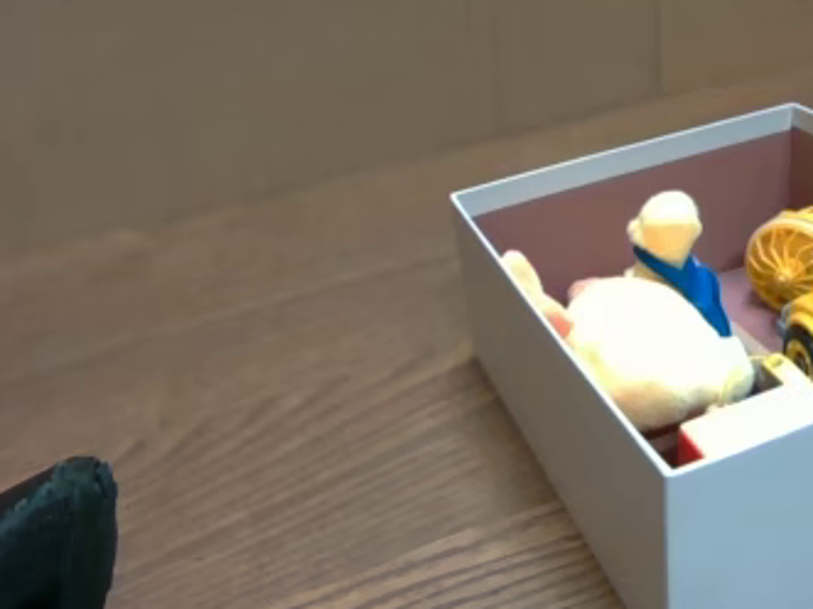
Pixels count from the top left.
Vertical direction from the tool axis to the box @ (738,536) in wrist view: Down.
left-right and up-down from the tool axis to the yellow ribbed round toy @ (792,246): 0.137m right; 0.111m down.
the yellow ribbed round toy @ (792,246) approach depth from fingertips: 0.270m.
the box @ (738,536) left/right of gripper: Right.
